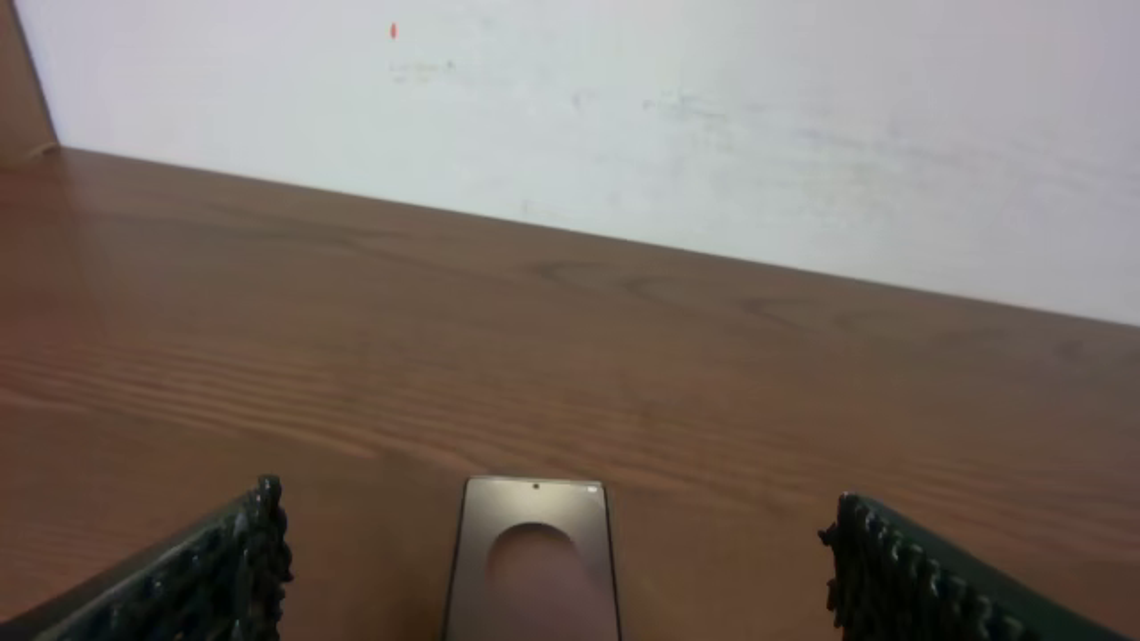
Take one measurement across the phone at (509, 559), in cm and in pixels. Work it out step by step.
Physical size: about 7.8 cm
Edge pixels: (453, 559), (611, 559)
Size in pixels = 611 - 453 = 158 px
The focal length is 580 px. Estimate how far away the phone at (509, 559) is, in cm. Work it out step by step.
Depth = focal length * physical size / size in pixels = 580 * 7.8 / 158 = 28.6 cm
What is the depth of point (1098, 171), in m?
0.562
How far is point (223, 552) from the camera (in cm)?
7.6
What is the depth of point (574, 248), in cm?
57.7
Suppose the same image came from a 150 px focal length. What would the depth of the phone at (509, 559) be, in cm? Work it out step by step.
Depth = focal length * physical size / size in pixels = 150 * 7.8 / 158 = 7.4 cm
